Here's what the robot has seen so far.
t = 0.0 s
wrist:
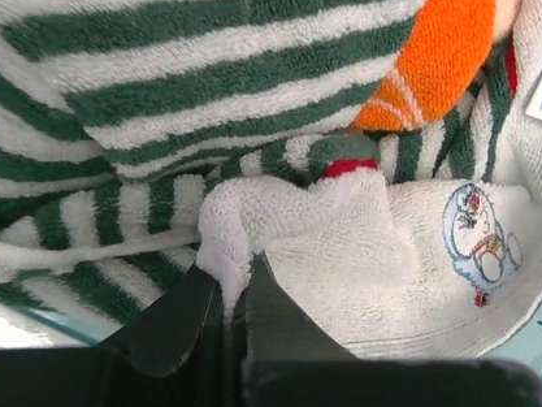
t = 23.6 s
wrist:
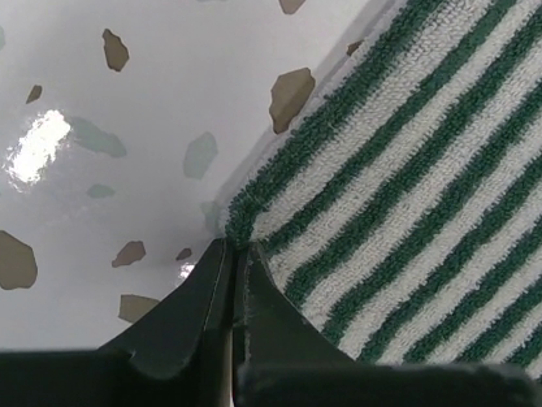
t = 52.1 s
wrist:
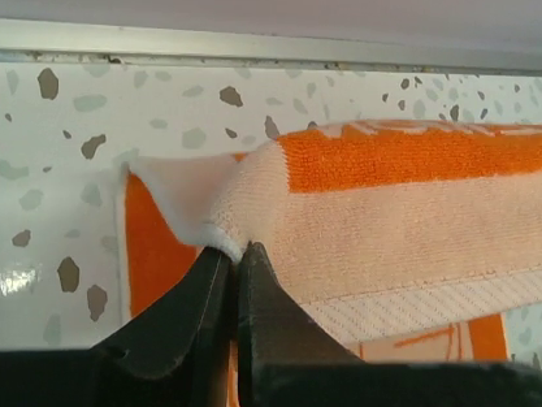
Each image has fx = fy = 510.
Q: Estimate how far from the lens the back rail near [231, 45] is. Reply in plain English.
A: Somewhere near 38.7 centimetres.
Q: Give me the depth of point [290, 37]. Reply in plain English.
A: Roughly 41.8 centimetres.
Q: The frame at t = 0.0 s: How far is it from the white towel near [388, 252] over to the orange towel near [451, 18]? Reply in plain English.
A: They're about 7.9 centimetres apart.
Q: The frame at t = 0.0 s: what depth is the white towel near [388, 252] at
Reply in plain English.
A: That's 16.9 centimetres.
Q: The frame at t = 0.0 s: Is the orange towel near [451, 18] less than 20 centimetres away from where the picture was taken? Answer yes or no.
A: Yes
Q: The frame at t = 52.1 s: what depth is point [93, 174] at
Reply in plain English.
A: Looks like 31.6 centimetres.
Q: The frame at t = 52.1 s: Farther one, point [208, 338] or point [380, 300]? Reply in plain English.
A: It's point [380, 300].
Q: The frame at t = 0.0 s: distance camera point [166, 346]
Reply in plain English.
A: Estimated at 7.6 centimetres.
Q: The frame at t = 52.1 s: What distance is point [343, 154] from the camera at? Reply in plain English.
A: Approximately 17.4 centimetres.
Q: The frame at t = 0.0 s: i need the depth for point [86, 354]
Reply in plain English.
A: The camera is 3.4 centimetres from point [86, 354].
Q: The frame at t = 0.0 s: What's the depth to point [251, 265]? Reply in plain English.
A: Close to 11.8 centimetres.
